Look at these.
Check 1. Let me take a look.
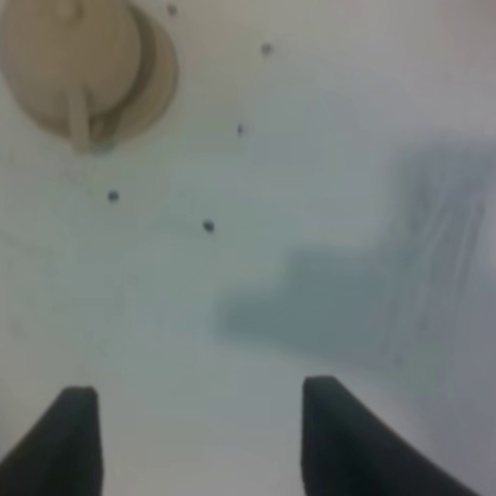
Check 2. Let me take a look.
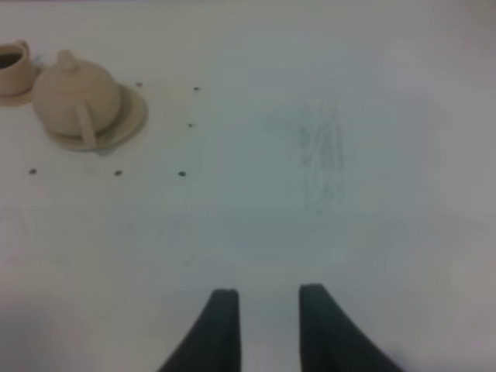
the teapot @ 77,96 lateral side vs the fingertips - Left
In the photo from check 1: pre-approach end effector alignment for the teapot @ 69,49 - 60 millimeters to the left, then 44 millimeters up
